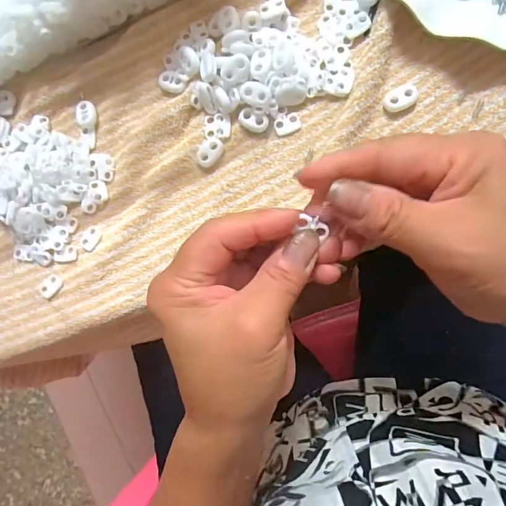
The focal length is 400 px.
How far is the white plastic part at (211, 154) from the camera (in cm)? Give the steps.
Edge pixels: (210, 137), (210, 167)
Actual size: about 2.2 cm
Apparent size = 167 - 137 = 30 px
Distance = focal length * actual size / apparent size = 400 * 2.2 / 30 = 29.3 cm
